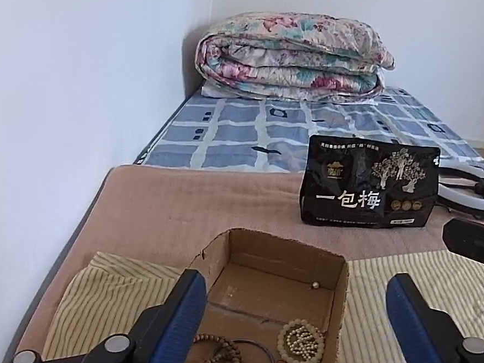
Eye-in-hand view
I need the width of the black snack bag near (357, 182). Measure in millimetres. Around 145 millimetres.
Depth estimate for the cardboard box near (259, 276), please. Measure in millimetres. Around 445 millimetres.
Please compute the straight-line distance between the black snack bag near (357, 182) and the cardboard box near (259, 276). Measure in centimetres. Around 22.5 centimetres.
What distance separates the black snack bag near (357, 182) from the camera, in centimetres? Around 55.2 centimetres.
